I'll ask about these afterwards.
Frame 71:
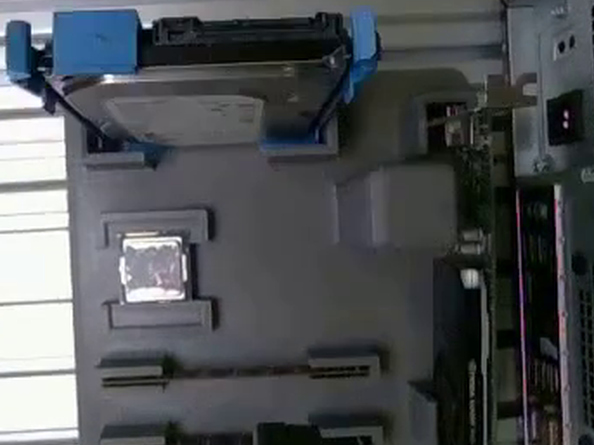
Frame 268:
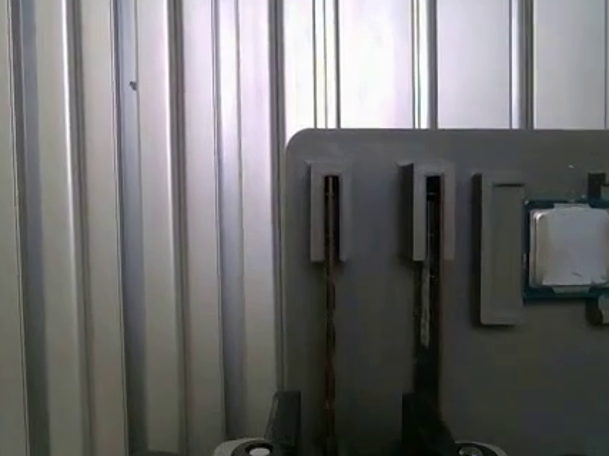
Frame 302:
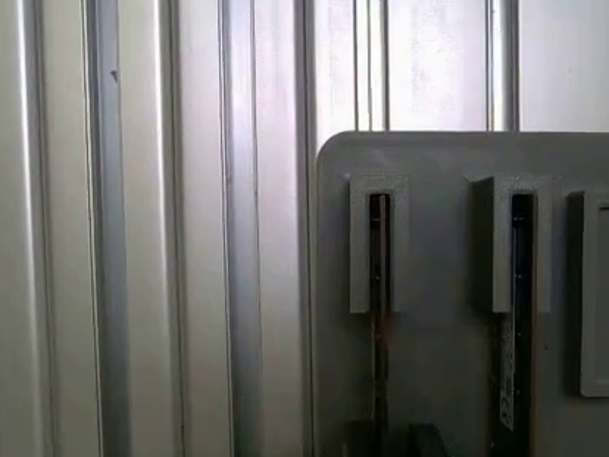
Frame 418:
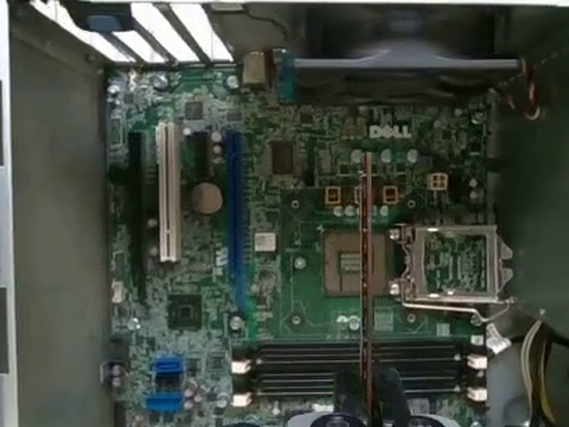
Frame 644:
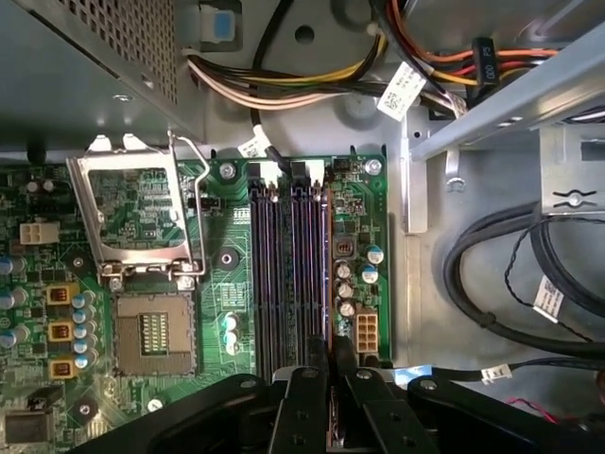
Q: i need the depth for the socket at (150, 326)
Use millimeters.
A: 186
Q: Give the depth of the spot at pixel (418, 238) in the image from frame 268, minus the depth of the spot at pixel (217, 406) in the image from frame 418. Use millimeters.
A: -158
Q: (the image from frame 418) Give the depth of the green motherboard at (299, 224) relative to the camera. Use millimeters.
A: 357
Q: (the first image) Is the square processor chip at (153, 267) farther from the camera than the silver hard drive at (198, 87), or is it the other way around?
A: square processor chip
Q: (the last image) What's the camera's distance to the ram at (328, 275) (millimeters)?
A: 178
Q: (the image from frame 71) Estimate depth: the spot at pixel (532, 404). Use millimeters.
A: 361
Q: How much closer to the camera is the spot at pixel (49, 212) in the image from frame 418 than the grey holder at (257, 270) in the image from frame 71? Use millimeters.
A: 67
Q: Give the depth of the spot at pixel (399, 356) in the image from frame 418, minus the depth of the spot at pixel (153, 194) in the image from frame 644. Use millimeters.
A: 164
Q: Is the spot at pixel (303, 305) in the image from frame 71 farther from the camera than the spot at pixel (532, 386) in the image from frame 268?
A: yep
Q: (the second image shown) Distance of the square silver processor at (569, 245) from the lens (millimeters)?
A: 208
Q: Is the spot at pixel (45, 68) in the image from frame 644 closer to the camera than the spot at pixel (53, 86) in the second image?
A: yep
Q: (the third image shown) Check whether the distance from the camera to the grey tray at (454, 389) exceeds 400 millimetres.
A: nope
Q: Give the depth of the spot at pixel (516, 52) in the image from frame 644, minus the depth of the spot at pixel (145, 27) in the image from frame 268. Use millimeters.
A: -57
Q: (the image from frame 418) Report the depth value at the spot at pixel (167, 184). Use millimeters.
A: 348
